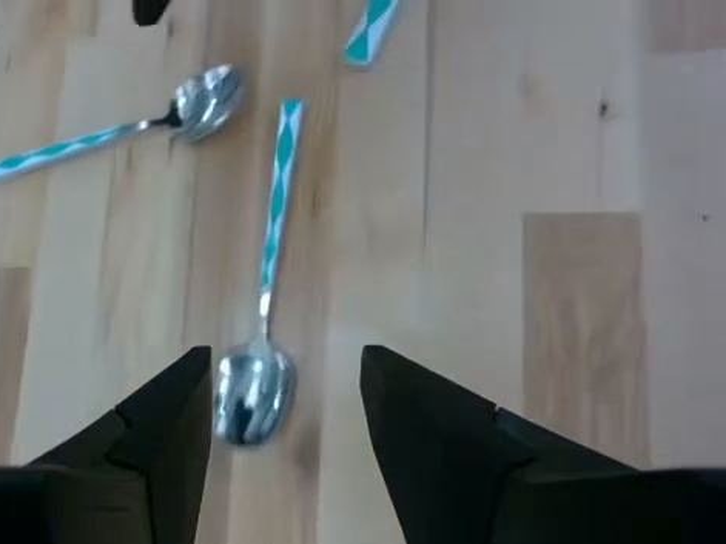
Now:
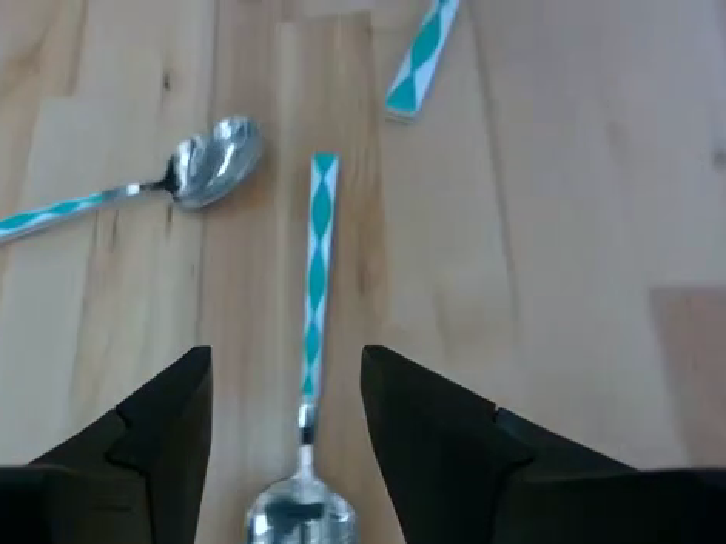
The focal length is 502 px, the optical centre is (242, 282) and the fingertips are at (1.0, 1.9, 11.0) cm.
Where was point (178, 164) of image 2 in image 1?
[177, 104]
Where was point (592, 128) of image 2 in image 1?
[510, 80]
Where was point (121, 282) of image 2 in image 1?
[135, 198]
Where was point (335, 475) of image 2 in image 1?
[281, 342]
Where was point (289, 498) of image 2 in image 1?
[246, 354]
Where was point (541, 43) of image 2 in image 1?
out of view
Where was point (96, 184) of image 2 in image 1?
[115, 118]
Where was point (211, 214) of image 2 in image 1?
[203, 146]
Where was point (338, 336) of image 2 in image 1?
[291, 245]
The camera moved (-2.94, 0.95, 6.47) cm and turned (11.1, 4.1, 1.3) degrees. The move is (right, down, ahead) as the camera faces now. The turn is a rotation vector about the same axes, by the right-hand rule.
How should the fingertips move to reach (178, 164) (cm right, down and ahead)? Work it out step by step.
Match in image 1: (177, 104)
Lens distortion: small
Corrected for the turn = (177, 104) rotated by (-11.1, -4.1, -1.3) degrees = (141, 208)
Shift in y = 208 - 164 = 44 px
Pixels from centre = 208 - 282 = -74 px
Depth = (focal length * move down - pixels from centre * move ahead) / shift = (502 * 0.95 - (-74) * 6.47) / 44 = (476.9 - (-478.78)) / 44 = 955.68 / 44 = 21.7 cm
Right of the camera = (x - centre x) * depth / focal length = (178 - 242) * 21.7 / 502 = -2.8 cm
Down from the camera = (y - centre y) * depth / focal length = (164 - 282) * 21.7 / 502 = -5.1 cm
Offset = (right, down, depth) - fingertips = (-2.8, -5.1, 21.7) - (1.0, 1.9, 11.0) = (-3.8, -7.0, 10.7) cm
Would closing now pinch that exact spot? no
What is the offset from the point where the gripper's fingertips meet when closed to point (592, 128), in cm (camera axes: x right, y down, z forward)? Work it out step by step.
Match in image 1: (510, 80)
Lens distortion: small
Corrected for the turn = (510, 80) rotated by (-11.1, -4.1, -1.3) degrees = (449, 186)
Shift in x = 449 - 592 = -143 px
Pixels from centre = 449 - 242 = 207 px
Depth = (focal length * move right - pixels from centre * move ahead) / shift = (502 * (-2.94) - 207 * 6.47) / (-143) = (-1475.88 - 1339.29) / (-143) = -2815.17 / (-143) = 19.7 cm
Right of the camera ≈ 14.0 cm
Down from the camera ≈ -6.1 cm
Offset = (right, down, depth) - fingertips = (14.0, -6.1, 19.7) - (1.0, 1.9, 11.0) = (13.0, -8.0, 8.7) cm
Would closing now pinch that exact spot? no
